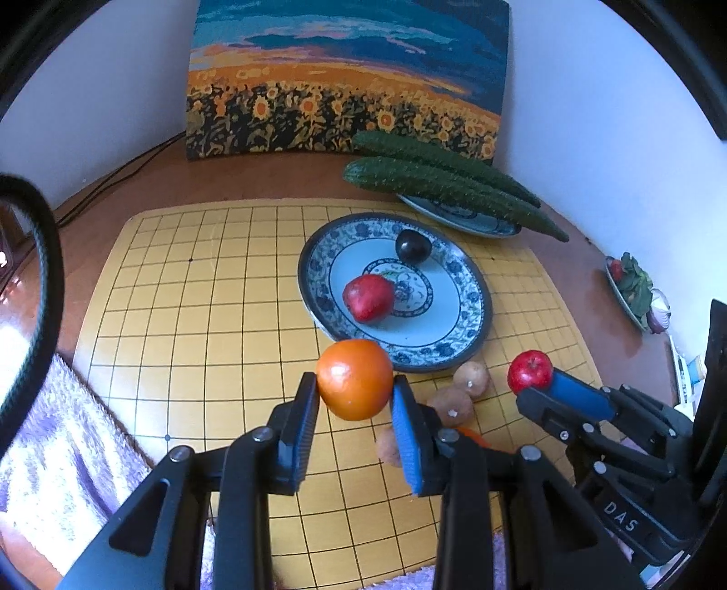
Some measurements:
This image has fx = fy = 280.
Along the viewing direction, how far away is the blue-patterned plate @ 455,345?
182 millimetres

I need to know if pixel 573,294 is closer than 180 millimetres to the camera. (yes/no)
no

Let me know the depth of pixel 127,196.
236 millimetres

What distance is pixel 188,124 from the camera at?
259 millimetres

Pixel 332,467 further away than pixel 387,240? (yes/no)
no

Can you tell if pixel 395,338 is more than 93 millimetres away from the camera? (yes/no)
yes

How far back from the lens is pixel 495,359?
192 millimetres

